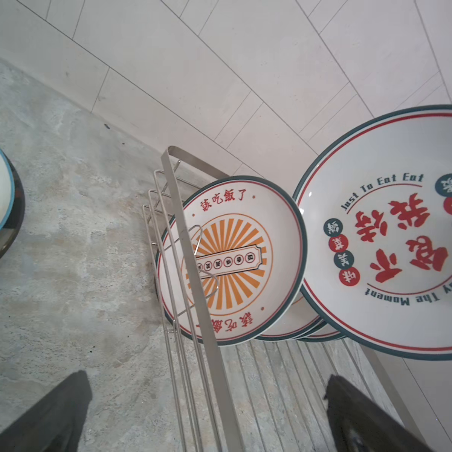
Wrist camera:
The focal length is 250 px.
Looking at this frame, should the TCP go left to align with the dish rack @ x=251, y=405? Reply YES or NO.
NO
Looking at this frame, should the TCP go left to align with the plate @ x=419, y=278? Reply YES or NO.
NO
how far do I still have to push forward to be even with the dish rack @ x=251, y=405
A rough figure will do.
13 cm
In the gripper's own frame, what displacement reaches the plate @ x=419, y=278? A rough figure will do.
19 cm to the right, 4 cm down, 12 cm forward
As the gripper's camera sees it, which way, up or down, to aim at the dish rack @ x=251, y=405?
down
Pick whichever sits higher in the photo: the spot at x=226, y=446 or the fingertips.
the fingertips
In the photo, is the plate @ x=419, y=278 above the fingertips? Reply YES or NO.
YES
